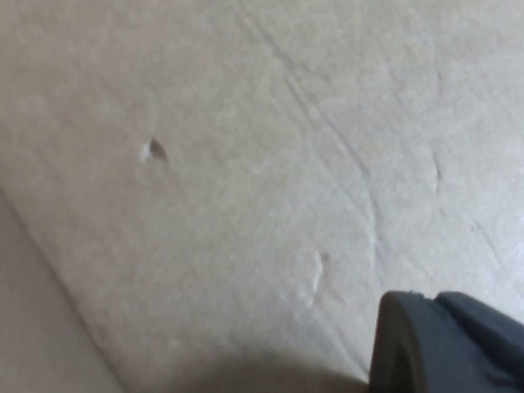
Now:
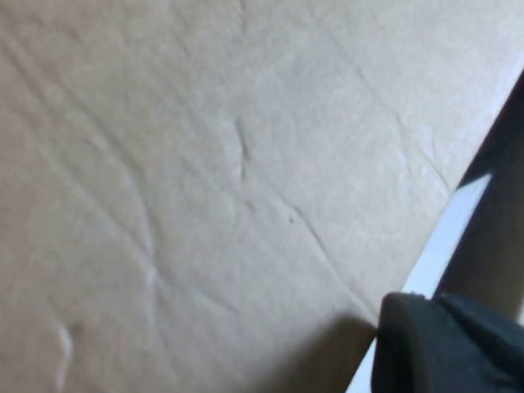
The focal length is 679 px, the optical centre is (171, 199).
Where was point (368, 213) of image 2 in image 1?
out of view
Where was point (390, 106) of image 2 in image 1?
out of view
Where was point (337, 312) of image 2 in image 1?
out of view
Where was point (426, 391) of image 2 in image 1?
on the gripper
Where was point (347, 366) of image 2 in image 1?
out of view
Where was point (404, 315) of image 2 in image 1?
on the gripper
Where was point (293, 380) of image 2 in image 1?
out of view
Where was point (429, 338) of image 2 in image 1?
on the gripper
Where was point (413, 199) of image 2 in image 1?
out of view
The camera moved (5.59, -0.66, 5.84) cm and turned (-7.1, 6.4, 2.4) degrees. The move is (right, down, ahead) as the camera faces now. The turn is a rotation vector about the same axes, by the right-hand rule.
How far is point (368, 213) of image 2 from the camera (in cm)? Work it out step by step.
Same point in image 1: out of view, so can't triangulate
Estimated depth ≈ 12.0 cm
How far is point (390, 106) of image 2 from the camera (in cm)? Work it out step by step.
Same point in image 1: out of view, so can't triangulate
Estimated depth ≈ 12.8 cm
